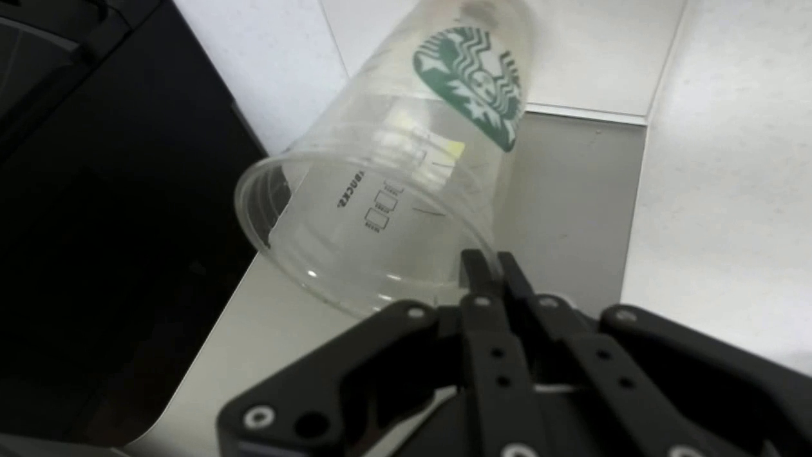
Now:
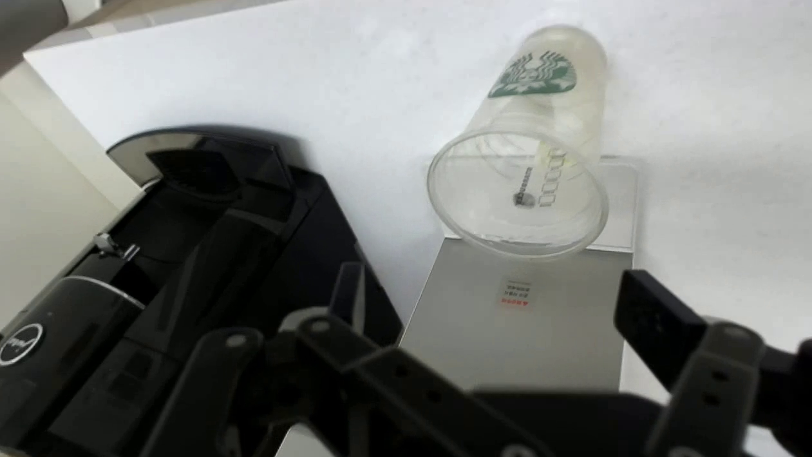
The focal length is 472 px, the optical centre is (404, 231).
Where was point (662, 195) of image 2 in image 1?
[723, 18]
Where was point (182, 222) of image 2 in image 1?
out of view
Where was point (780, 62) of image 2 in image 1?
out of view
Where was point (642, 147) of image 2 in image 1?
out of view
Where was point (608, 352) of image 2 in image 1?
[595, 287]
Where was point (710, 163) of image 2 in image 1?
out of view
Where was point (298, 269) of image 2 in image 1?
[113, 130]
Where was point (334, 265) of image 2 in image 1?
[191, 133]
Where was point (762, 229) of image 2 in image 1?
out of view
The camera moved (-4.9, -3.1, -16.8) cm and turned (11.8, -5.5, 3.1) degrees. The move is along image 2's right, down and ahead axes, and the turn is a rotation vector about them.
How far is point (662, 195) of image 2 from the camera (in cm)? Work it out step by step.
Same point in image 1: (723, 18)
Lens distortion: small
Without the rotation = (723, 18) rotated by (-11.8, 5.5, -3.1) degrees = (757, 99)
Parallax in y = 99 - 195 = -96 px
Pixels from centre = 99 - 231 = -132 px
Depth = (focal length * move down - pixels from centre * move ahead) / parallax = (472 * (-3.1) - (-132) * (-16.8)) / (-96) = (-1463.2 - 2217.6) / (-96) = -3680.8 / (-96) = 38.3 cm
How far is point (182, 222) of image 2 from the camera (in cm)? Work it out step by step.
Same point in image 1: out of view, so can't triangulate
Depth ≈ 54.6 cm
